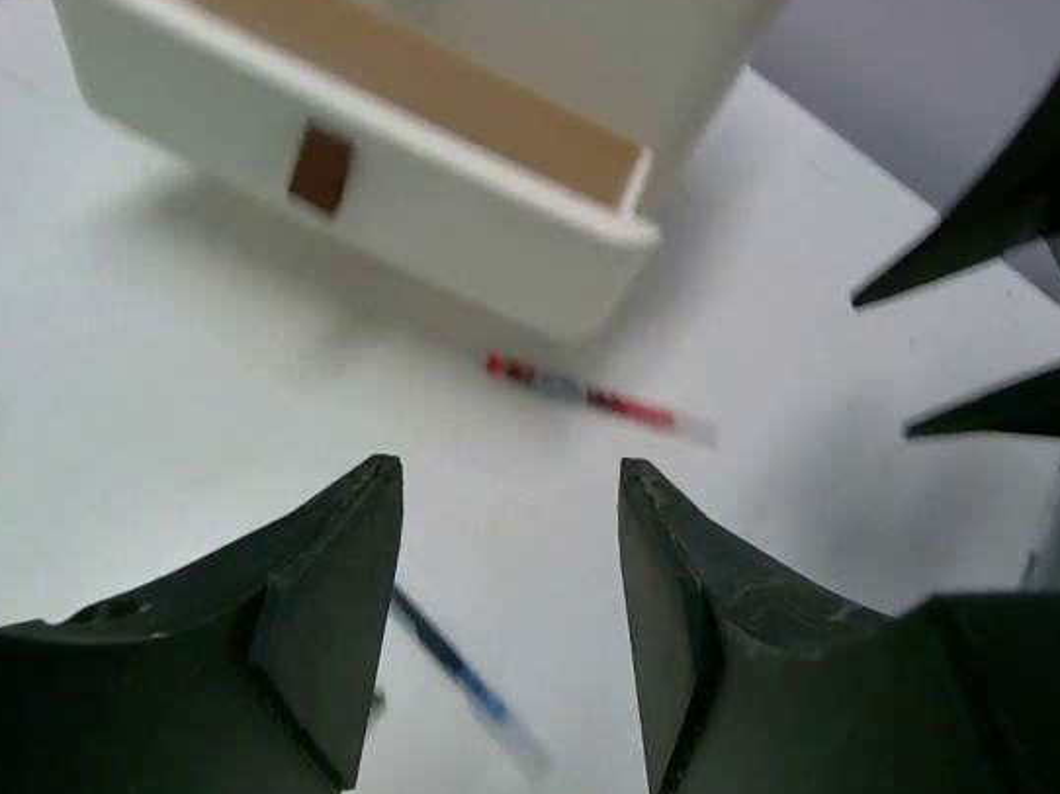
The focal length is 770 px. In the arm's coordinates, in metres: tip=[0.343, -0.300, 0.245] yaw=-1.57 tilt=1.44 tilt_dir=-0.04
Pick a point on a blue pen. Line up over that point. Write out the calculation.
Blue pen: at (525, 749)
Spot straight below the gripper: (375, 687)
Offset right in the image ≈ 0.069 m
Offset up in the image ≈ -0.023 m
Image right, in the arm's axes = (cos(yaw), sin(yaw)) = (cos(-1.57), sin(-1.57)) = (0.001, -1.000)
Image up, in the arm's axes = (-sin(yaw), cos(yaw)) = (1.000, 0.001)
Move = offset right × image right + offset up × image up = 0.069 × (0.001, -1.000) + (-0.023) × (1.000, 0.001) = (-0.023, -0.069) m
Goal = tip + move = (0.343, -0.300) + (-0.023, -0.069) = (0.320, -0.369) m
Distance to move = √((-0.023)² + (-0.069)²) = 0.073 m
Lined up already (within 0.02 m)? 0.073 ≥ 0.02, so no
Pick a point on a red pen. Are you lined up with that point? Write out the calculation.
Red pen: at (560, 388)
Spot straight below the gripper: (375, 687)
Offset right in the image ≈ 0.085 m
Offset up in the image ≈ 0.164 m
Image right, in the arm's axes = (cos(yaw), sin(yaw)) = (cos(-1.57), sin(-1.57)) = (0.001, -1.000)
Image up, in the arm's axes = (-sin(yaw), cos(yaw)) = (1.000, 0.001)
Move = offset right × image right + offset up × image up = 0.085 × (0.001, -1.000) + 0.164 × (1.000, 0.001) = (0.164, -0.085) m
Goal = tip + move = (0.343, -0.300) + (0.164, -0.085) = (0.507, -0.385) m
Distance to move = √(0.164² + (-0.085)²) = 0.185 m
Lined up (within 0.02 m)? 0.185 ≥ 0.02, so no
